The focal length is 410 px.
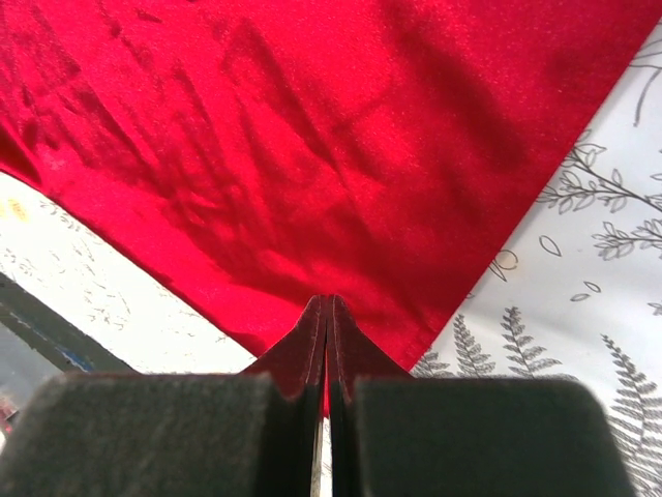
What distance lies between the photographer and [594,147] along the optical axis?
105 millimetres

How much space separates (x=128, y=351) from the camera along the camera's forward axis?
0.339m

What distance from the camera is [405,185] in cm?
13.6

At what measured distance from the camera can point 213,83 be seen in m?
0.157

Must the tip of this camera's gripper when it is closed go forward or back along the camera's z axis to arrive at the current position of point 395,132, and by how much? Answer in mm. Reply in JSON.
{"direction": "back", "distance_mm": 20}

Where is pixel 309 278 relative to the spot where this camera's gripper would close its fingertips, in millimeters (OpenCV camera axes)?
(-8, -8, 32)

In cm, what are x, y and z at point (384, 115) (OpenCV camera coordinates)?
(1.7, -4.4, 12.9)

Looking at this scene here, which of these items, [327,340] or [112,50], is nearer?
[327,340]

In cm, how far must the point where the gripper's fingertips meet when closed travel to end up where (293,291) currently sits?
4.5

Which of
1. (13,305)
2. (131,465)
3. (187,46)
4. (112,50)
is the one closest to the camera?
(131,465)

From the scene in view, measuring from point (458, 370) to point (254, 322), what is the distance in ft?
0.353

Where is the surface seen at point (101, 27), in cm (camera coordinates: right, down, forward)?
(-9.9, -9.7, 17.3)

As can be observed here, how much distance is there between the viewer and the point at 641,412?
0.135m

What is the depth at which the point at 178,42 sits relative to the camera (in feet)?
0.513

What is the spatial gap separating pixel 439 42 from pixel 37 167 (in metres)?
0.260

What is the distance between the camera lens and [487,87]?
0.110 metres

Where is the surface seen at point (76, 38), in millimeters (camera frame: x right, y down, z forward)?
(-117, -98, 185)

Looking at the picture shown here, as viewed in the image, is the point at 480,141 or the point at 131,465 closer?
the point at 131,465

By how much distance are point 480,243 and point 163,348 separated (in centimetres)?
25.2

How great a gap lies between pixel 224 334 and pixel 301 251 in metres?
0.101

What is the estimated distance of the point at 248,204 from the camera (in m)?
0.179

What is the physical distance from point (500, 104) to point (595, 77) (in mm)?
22

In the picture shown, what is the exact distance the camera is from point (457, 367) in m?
0.166

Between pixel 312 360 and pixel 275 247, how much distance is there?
102 mm

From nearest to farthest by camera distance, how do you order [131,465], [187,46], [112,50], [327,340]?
[131,465], [327,340], [187,46], [112,50]

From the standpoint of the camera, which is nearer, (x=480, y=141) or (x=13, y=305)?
(x=480, y=141)

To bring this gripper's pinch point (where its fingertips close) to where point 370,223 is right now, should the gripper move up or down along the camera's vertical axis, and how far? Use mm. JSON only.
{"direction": "up", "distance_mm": 30}
